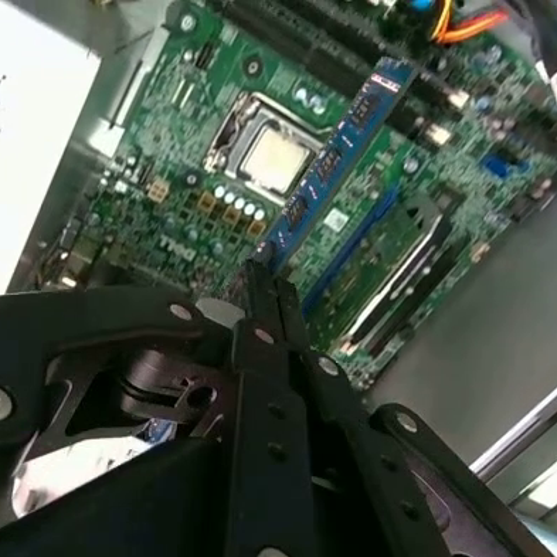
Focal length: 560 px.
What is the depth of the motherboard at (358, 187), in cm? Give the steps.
True size ≈ 24.9 cm
Opposite edges: (130, 106), (496, 237)
Apparent size = √((496 − 130)² + (237 − 106)²) = 389 px
Depth = focal length × true size ÷ apparent size = 560 × 24.9 ÷ 389 = 35.8 cm
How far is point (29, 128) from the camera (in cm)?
20.4
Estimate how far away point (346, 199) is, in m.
0.36
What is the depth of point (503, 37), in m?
0.31
